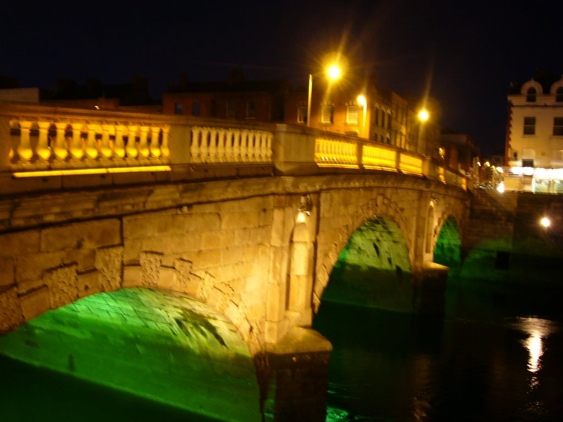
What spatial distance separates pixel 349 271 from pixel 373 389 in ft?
18.7

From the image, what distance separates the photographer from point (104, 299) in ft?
30.4

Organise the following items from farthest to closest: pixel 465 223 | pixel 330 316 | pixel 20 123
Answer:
pixel 465 223 → pixel 330 316 → pixel 20 123

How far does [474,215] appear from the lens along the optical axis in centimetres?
2728

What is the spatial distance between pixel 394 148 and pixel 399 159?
47cm

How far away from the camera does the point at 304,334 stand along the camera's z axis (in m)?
9.45

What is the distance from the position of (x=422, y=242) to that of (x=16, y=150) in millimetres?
14495

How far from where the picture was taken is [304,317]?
973cm

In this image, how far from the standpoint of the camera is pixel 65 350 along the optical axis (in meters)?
12.3

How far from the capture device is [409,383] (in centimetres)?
1402

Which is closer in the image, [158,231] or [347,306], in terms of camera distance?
[158,231]

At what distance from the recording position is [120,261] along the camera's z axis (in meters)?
6.29

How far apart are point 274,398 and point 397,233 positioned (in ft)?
27.7

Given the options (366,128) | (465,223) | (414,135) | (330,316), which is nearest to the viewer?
(330,316)

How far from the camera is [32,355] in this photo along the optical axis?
1318 cm

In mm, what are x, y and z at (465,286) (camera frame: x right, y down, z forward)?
(8496, 3493, 25844)

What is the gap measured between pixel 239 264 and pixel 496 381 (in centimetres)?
918

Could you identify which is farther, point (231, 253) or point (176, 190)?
point (231, 253)

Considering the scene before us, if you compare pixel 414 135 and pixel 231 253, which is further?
pixel 414 135

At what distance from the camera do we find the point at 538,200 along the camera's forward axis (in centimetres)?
2695

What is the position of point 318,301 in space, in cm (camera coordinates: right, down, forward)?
(68, 168, 1033)

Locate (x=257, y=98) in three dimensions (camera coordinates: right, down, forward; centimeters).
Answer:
(-166, -762, 3791)

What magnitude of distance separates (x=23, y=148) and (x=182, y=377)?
6.68 m
